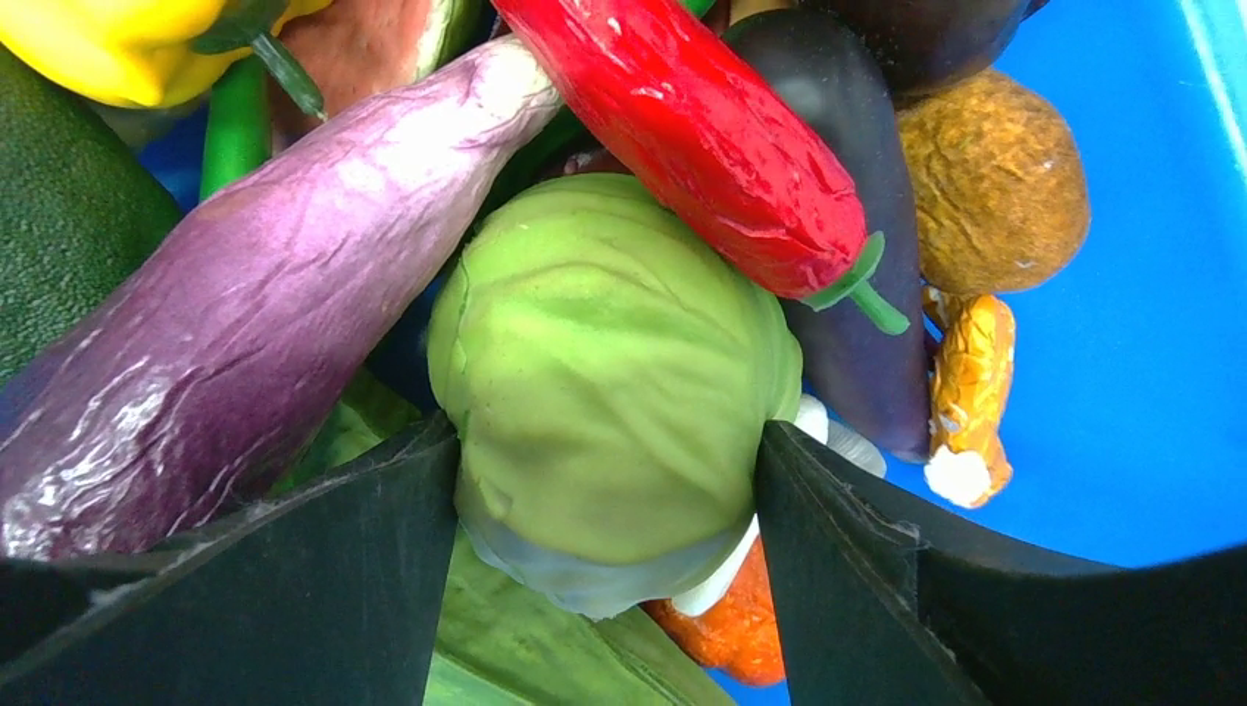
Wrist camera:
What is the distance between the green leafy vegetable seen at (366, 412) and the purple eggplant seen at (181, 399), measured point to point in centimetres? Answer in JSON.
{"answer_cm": 6.3}
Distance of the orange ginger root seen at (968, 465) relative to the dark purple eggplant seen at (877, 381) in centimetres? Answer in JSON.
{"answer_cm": 6.2}
